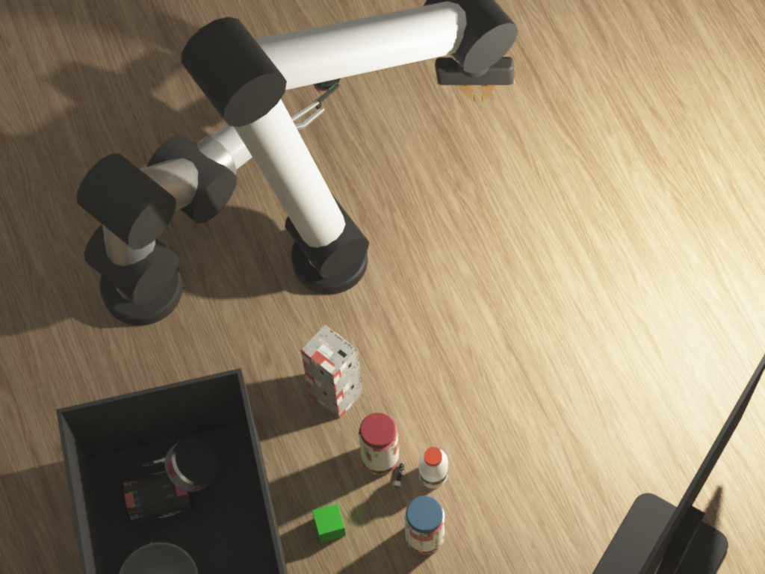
[request] Tell me the distance from the viewpoint to pixel x=44, y=330. In feet, please.
[reply] 9.6 feet
[request] What's the range from the camera to the bottle near x=432, y=467, in feet?
[reply] 8.9 feet
[request] the bolt near x=399, y=477 further than 6 feet from cam
Yes or no?
[reply] yes
